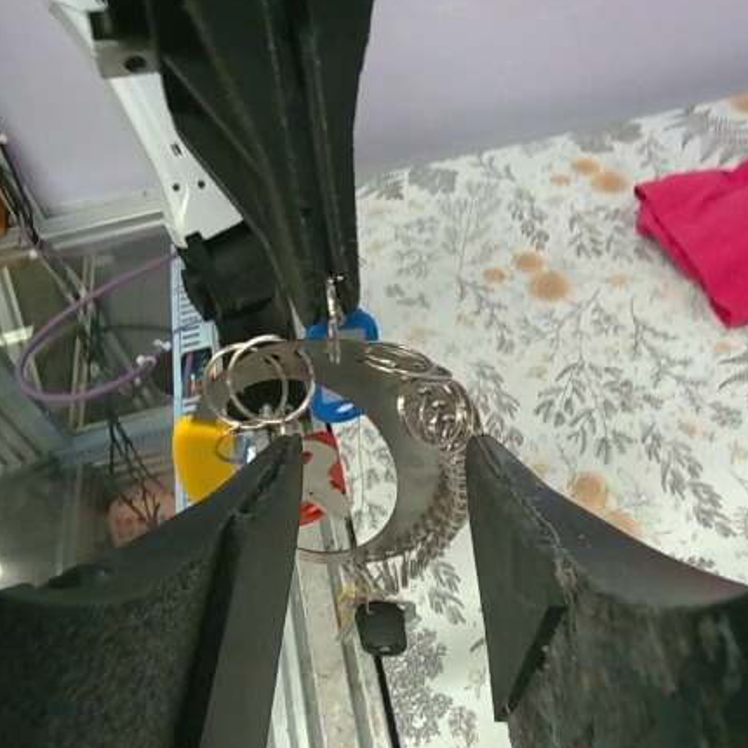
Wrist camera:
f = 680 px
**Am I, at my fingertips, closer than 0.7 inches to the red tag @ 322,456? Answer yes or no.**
No.

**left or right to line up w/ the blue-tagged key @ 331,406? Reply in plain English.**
From the hand's current position, the blue-tagged key @ 331,406 is to the left.

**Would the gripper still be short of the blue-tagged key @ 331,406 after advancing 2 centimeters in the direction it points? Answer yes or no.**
Yes.

